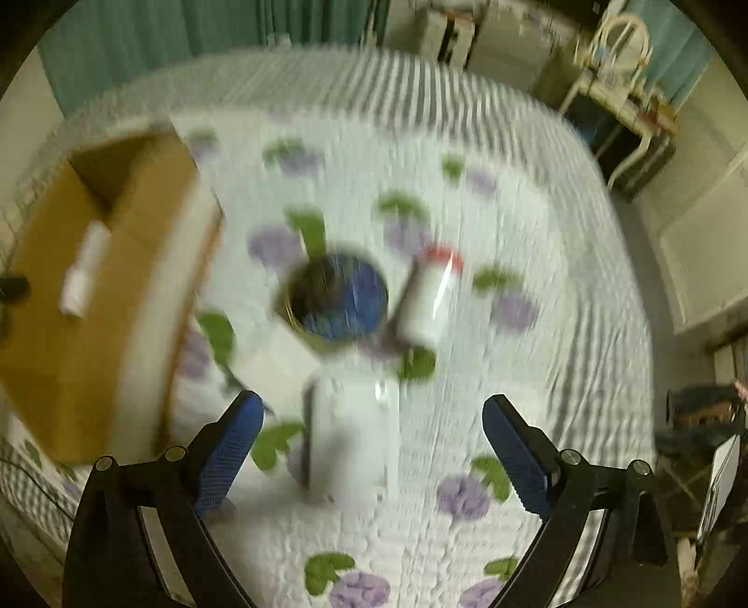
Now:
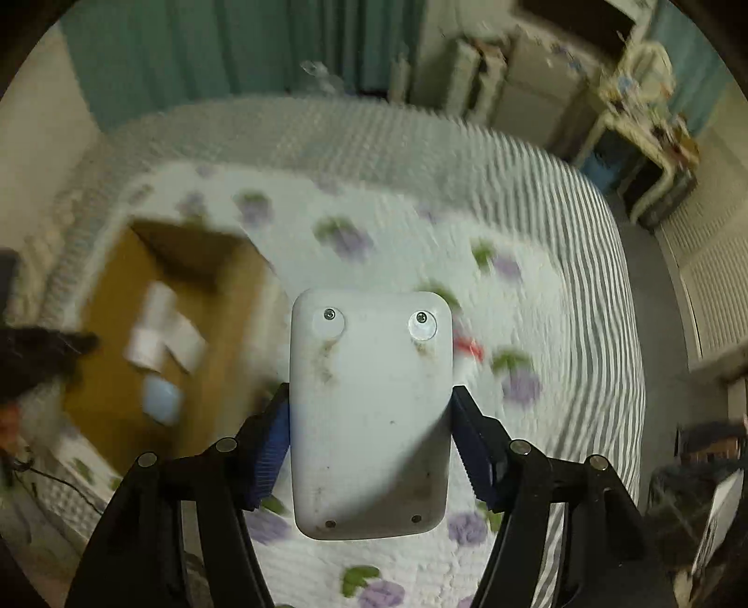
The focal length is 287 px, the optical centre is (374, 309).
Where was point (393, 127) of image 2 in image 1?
[354, 68]
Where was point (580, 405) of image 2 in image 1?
[585, 336]
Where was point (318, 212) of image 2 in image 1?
[266, 137]
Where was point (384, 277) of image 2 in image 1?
[337, 191]
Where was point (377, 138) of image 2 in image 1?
[334, 74]
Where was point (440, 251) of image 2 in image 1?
[402, 166]
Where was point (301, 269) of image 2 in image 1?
[245, 192]
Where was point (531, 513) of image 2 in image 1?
on the gripper
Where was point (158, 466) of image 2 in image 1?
on the gripper
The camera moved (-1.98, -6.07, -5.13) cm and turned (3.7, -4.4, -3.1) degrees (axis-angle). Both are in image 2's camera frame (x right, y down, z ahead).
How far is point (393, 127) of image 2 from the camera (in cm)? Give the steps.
In image 1: (354, 68)
Lens distortion: too large to triangulate
Estimated depth: about 40.0 cm
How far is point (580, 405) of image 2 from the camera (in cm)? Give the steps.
In image 1: (585, 336)
Lens distortion: too large to triangulate
Estimated depth: about 25.7 cm
